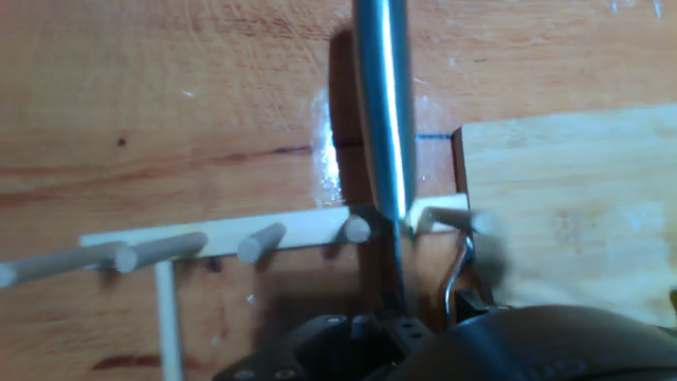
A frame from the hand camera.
From the look of it, the spot at (171, 315) is 28 cm from the camera.
The distance from the camera to the spot at (324, 29) comes out to 28 cm.
The spot at (459, 28) lies at roughly 28 cm from the camera.
